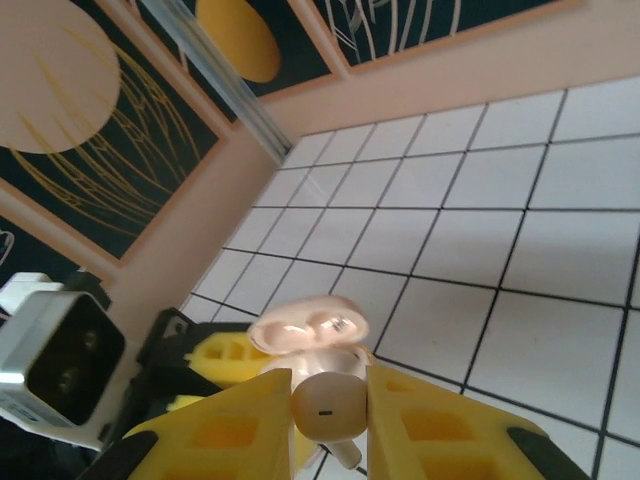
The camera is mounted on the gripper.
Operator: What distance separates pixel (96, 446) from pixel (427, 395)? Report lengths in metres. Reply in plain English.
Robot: Pixel (96, 446) and pixel (427, 395) sit about 0.166 m from each other.
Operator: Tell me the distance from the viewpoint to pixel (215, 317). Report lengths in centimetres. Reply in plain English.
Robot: In this image, the depth of pixel (215, 317) is roughly 61.4 cm.
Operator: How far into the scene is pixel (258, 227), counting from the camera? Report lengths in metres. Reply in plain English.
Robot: From the lens, pixel (258, 227) is about 0.712 m away.
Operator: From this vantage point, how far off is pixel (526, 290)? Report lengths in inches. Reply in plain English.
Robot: Seen from the camera, pixel (526, 290) lies at a depth of 14.2 in.
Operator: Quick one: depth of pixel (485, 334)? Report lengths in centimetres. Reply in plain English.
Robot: Looking through the camera, pixel (485, 334) is about 35.8 cm away.
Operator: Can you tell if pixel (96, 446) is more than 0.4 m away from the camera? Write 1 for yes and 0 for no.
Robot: 0
